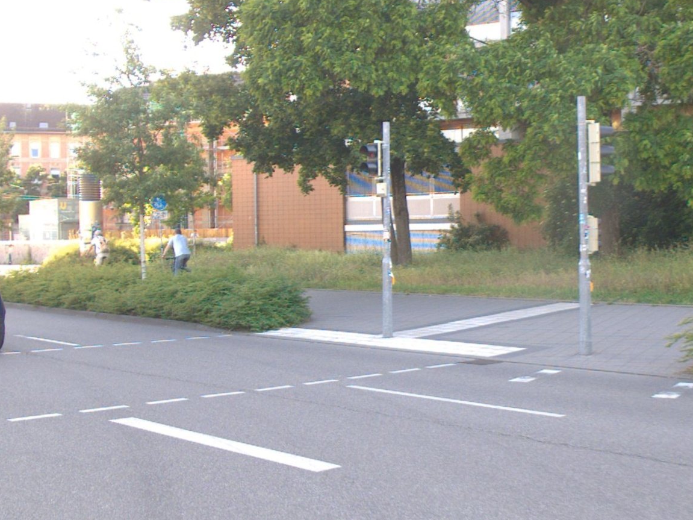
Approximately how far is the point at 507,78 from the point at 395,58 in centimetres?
261

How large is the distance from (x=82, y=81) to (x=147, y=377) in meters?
11.8

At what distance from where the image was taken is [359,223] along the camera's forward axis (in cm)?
4302

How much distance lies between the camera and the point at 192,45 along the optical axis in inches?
1140

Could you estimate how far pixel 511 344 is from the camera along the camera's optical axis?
14.9 metres

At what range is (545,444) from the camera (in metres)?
7.69

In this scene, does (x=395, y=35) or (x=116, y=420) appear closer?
(x=116, y=420)

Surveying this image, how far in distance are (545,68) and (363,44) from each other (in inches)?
164

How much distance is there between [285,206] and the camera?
148 ft

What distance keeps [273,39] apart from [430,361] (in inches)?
439

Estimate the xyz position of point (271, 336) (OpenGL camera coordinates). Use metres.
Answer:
(-1.33, -1.31, -17.63)

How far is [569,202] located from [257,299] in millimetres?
18429

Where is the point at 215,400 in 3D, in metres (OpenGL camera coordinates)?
(-1.36, -1.39, -10.33)

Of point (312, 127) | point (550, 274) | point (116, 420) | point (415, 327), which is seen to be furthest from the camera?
point (312, 127)

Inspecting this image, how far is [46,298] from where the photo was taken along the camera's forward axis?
25.5m

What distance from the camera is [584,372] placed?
12129 mm

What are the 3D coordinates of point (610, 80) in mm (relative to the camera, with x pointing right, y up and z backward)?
(5823, 3784, -21046)

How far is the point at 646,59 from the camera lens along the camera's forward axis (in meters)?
25.8

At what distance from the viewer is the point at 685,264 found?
19963mm

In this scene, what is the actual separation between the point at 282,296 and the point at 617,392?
999cm

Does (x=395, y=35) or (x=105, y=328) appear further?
(x=395, y=35)

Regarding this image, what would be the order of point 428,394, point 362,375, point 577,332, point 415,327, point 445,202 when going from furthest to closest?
point 445,202
point 415,327
point 577,332
point 362,375
point 428,394
